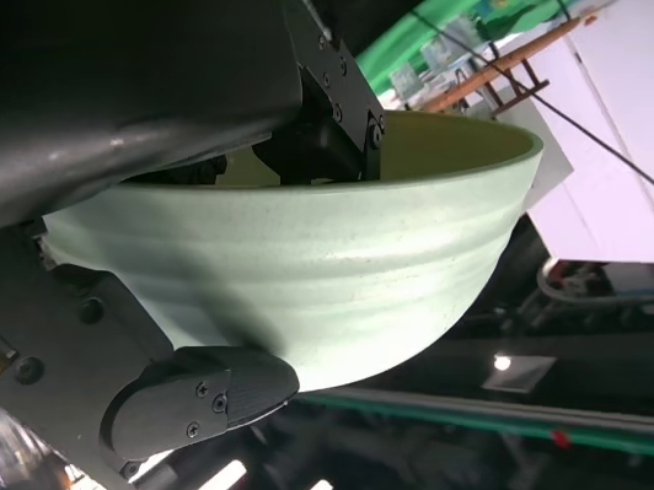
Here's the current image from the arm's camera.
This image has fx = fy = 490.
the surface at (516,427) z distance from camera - 104.2 inches
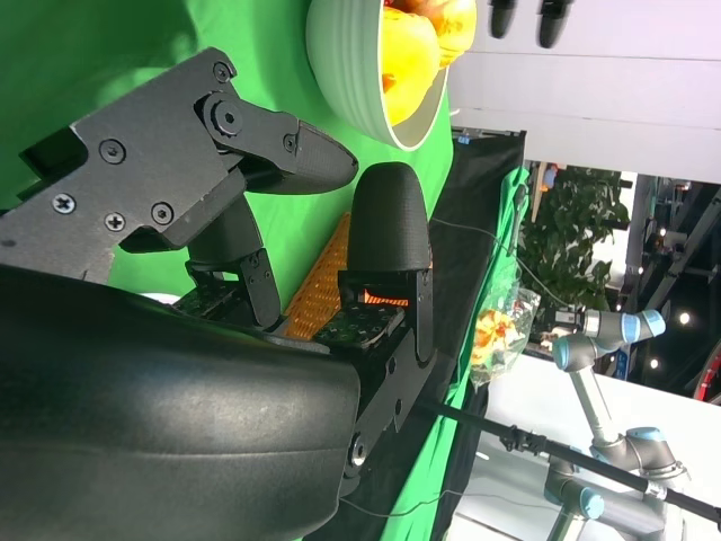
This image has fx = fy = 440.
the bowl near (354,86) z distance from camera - 13.5 inches
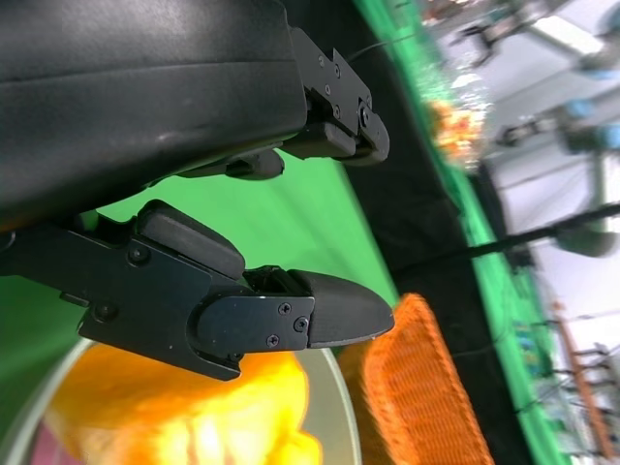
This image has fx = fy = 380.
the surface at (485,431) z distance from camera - 35.7 inches
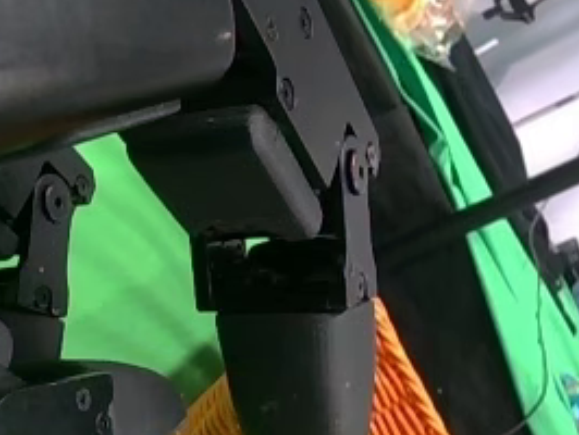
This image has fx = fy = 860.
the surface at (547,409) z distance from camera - 35.3 inches
